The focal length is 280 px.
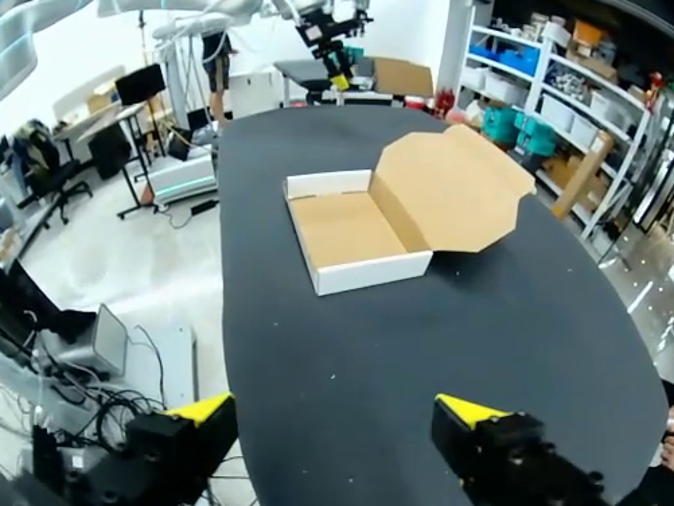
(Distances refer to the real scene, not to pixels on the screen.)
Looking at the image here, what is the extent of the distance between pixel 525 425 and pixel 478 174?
0.36m

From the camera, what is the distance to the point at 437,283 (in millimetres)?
345

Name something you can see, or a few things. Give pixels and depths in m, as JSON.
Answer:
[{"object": "box", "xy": [354, 228], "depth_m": 0.407}]

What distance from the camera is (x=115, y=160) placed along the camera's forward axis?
203.7 centimetres

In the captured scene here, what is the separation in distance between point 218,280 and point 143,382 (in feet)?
2.03

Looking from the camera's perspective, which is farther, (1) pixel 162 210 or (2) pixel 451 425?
(1) pixel 162 210

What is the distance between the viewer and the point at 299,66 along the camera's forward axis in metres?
1.68

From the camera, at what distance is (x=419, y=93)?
4.353 feet

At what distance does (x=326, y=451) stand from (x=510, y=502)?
205mm

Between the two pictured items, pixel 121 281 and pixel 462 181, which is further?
pixel 121 281

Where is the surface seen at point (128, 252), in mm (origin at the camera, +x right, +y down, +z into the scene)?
(-1290, -52, 1406)

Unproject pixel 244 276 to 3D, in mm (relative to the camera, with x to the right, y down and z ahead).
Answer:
(-115, 28, 337)

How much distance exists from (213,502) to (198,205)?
1.65m

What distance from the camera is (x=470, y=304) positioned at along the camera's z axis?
32.4 centimetres

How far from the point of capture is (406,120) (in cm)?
81.9

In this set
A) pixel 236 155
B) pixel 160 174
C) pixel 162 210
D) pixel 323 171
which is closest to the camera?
pixel 323 171

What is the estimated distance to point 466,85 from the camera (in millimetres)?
2789

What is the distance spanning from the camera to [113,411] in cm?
66.1
